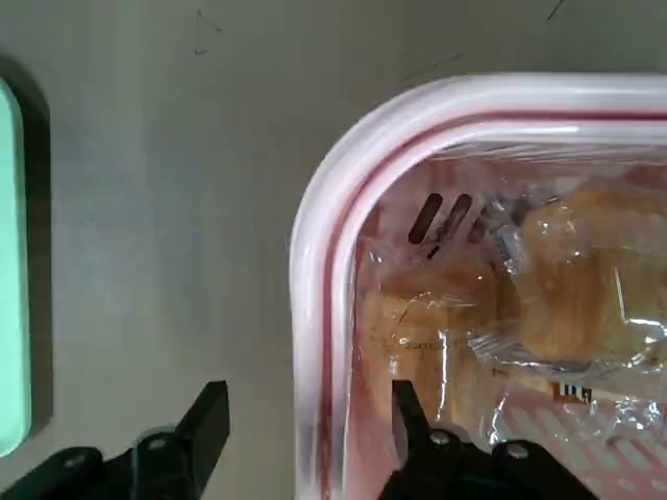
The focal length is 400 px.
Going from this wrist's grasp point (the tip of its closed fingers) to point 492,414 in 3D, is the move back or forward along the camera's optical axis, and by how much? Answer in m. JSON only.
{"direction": "forward", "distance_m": 0.044}

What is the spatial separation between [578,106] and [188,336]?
0.251 metres

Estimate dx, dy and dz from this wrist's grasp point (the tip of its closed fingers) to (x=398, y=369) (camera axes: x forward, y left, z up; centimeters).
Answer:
(3.4, -3.9, -0.1)

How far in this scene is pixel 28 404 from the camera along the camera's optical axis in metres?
0.278

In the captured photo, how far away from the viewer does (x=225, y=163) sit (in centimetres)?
24.0

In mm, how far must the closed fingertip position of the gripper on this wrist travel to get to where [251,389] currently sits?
136

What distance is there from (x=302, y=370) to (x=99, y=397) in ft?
0.793

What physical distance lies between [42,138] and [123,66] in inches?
2.64

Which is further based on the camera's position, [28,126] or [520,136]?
[28,126]

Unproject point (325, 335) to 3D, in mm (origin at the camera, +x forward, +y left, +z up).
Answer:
(107, 2, -22)

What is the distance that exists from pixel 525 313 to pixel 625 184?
10.2 centimetres

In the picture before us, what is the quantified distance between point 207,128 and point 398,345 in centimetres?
16.3

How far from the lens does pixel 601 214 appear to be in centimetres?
16.4

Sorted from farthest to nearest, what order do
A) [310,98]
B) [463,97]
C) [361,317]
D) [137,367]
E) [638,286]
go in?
[137,367] > [310,98] > [361,317] > [638,286] > [463,97]

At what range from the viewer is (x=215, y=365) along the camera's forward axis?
27.2 cm

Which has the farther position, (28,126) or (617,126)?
(28,126)

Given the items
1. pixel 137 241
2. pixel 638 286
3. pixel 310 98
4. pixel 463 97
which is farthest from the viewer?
pixel 137 241

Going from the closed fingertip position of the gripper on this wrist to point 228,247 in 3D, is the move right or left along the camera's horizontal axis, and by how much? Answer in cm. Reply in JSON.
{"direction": "left", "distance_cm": 5.8}

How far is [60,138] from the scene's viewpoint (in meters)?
0.238

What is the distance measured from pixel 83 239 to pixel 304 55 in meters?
0.177

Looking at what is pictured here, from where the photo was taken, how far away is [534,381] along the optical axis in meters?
0.190

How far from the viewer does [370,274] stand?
0.742 ft

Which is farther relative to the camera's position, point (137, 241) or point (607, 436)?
point (137, 241)

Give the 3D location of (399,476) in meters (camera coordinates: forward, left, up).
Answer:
(0.083, -0.013, -0.047)

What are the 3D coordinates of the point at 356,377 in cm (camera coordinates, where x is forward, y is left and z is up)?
(20.5, -1.1, -6.4)

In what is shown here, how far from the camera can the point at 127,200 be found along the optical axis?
246 millimetres

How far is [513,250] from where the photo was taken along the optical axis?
0.610 feet
